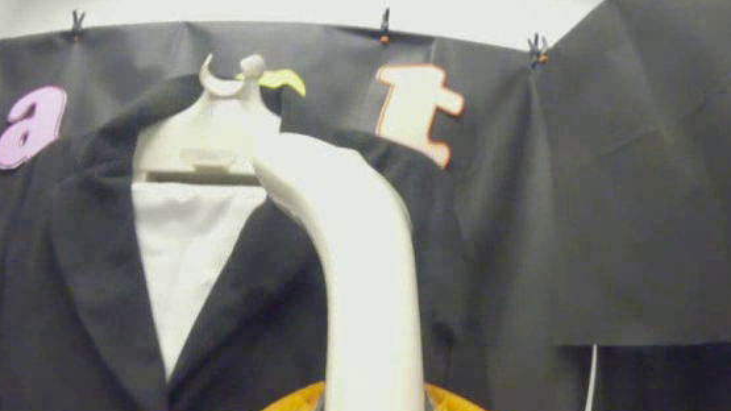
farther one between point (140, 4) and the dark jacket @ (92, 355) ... point (140, 4)
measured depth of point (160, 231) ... 0.297 m
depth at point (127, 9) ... 0.930 m
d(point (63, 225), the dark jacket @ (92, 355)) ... 0.118 m
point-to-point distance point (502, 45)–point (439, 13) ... 0.191 m
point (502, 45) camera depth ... 0.986 m
